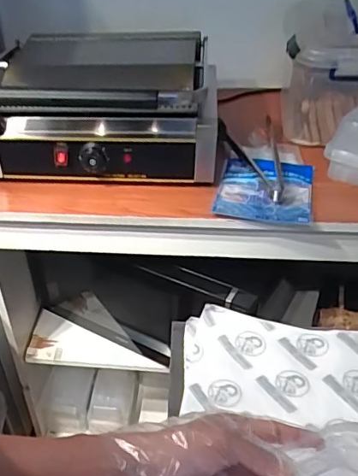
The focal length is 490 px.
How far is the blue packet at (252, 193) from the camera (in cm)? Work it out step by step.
Opposite edges: (218, 186), (312, 197)
Actual size ≈ 16.9 cm
Size in pixels = √((312 - 218)² + (197 - 186)²) = 95 px
Distance from the camera = focal length × actual size / size in pixels = 490 × 16.9 / 95 = 87.2 cm
